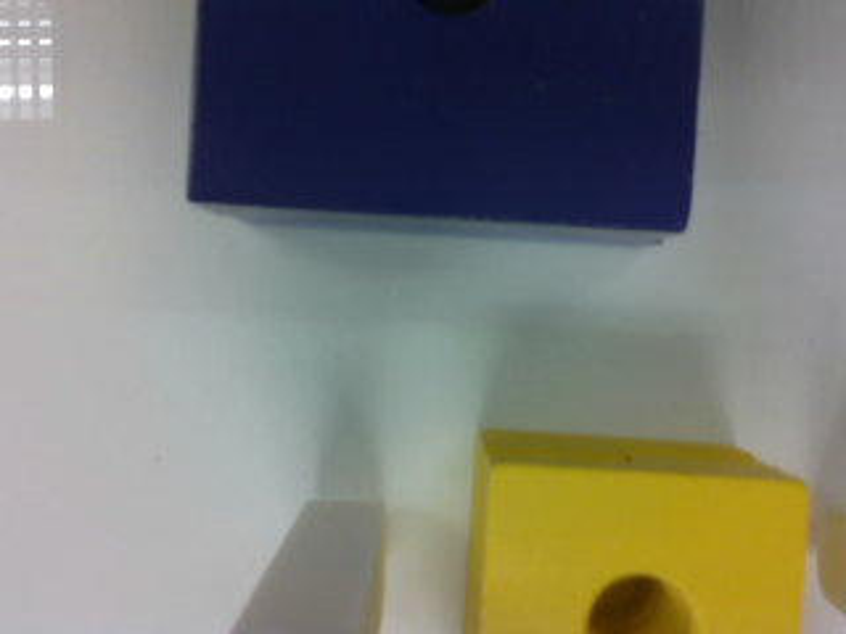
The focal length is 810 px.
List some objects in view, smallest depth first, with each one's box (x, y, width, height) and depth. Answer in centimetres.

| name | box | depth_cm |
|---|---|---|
| yellow block | [465, 431, 341, 203] | 12.8 |
| dark blue block | [190, 0, 513, 232] | 12.8 |

